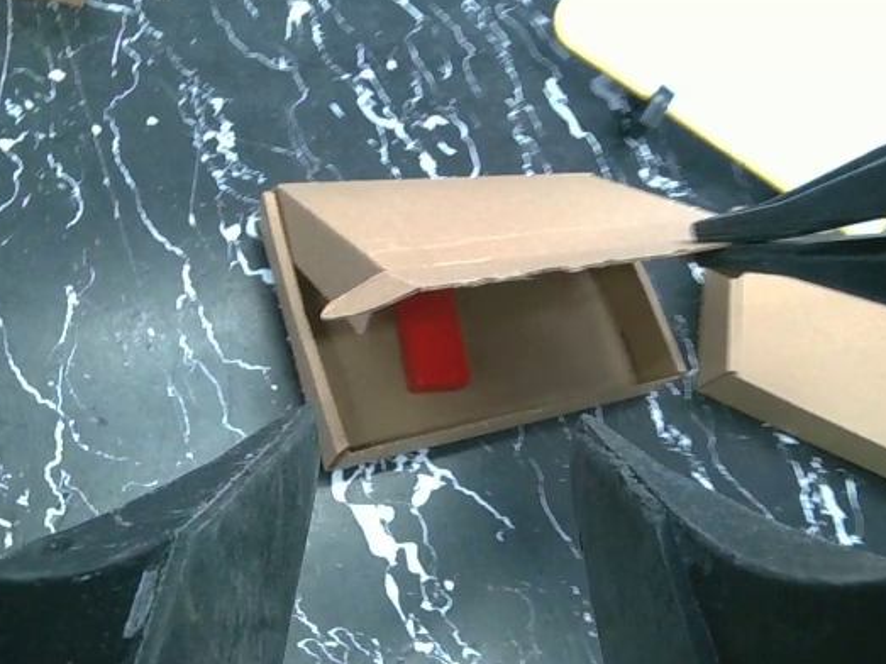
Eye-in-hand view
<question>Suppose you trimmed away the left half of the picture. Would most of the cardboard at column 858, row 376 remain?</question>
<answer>Yes</answer>
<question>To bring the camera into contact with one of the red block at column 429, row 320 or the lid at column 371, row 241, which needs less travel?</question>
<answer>The lid</answer>
